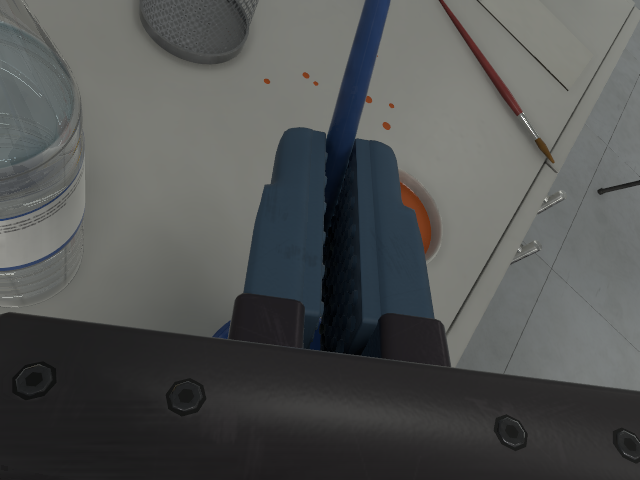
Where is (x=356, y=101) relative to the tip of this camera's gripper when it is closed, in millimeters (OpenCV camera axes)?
(7, -16, -26)

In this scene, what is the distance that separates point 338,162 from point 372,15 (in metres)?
0.034

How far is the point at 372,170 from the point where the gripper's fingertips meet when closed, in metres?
0.024

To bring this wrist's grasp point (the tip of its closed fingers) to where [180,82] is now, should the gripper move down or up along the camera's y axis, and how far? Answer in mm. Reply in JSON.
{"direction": "up", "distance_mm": 100}

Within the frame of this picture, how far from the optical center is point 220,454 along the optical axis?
0.057 m

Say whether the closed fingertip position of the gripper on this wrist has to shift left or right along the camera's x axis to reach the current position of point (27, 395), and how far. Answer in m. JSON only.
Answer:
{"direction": "left", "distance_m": 0.035}

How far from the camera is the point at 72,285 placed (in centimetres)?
27.1

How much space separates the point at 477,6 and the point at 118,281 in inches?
19.55

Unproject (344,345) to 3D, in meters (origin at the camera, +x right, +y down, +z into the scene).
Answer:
(0.005, 0.020, 0.093)

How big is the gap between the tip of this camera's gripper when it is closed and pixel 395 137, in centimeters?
30.5

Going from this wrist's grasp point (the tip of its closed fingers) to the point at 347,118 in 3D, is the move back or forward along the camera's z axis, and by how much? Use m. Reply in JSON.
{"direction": "back", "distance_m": 0.023}

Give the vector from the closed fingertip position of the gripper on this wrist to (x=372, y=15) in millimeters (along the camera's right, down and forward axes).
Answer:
(9, -29, -39)

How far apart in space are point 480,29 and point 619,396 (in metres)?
0.549

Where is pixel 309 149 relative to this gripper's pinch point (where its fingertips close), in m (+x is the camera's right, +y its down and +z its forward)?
(-0.004, -0.007, -0.021)

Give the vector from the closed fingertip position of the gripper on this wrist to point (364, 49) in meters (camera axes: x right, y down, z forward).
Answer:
(0.007, -0.024, -0.034)

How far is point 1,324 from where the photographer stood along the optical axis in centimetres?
6.2

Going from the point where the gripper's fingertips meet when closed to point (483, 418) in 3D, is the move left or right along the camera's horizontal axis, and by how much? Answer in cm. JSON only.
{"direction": "right", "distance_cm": 2.1}

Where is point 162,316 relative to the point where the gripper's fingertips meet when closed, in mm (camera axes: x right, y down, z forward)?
(-92, 57, 153)

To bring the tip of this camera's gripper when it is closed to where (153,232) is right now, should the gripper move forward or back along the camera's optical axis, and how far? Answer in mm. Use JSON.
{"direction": "forward", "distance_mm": 171}

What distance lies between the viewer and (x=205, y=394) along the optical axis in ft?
0.202
